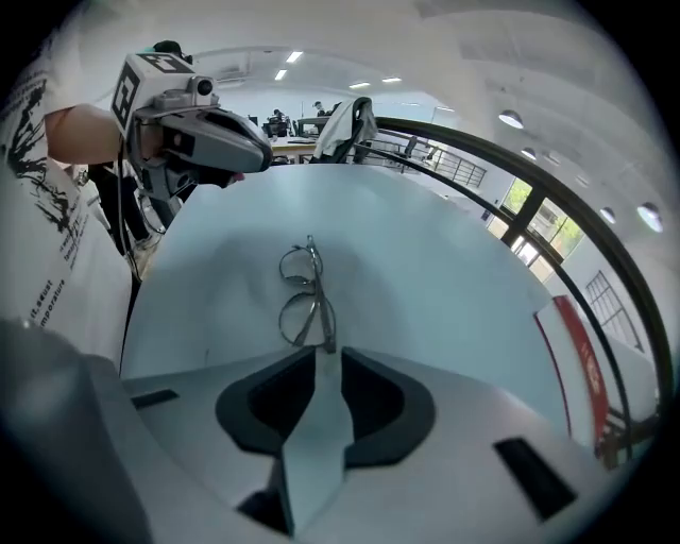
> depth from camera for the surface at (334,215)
Approx. 0.296 m.
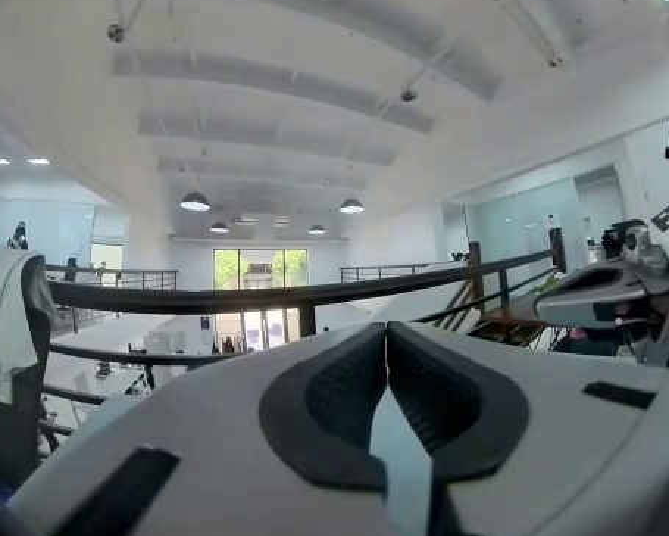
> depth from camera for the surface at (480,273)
Approx. 1.202 m.
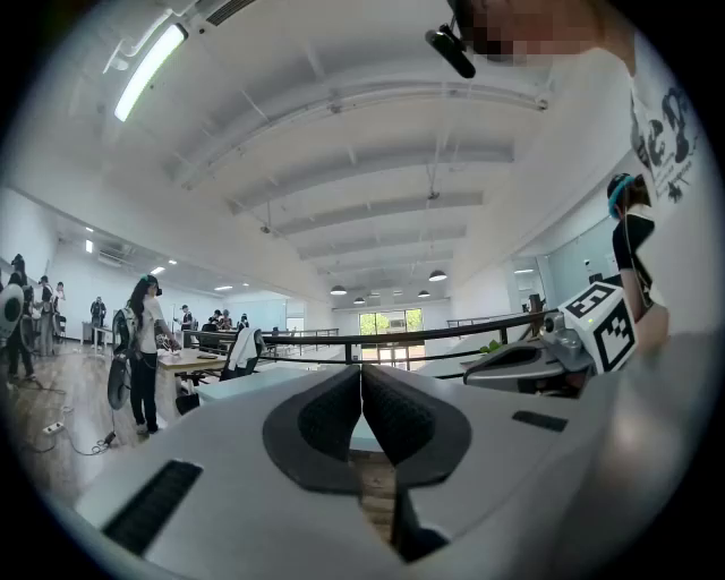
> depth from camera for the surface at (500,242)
Approx. 3.299 m.
